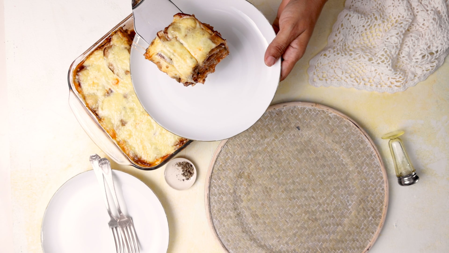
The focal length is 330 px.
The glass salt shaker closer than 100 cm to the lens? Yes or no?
yes
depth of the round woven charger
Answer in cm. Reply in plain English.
Maybe 61.5 cm.
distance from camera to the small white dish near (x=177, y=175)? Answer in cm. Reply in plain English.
60.7 cm, roughly.
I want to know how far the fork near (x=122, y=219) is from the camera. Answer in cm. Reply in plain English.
Estimated at 59.0 cm.
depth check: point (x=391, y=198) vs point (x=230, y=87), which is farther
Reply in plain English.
It's point (x=391, y=198).
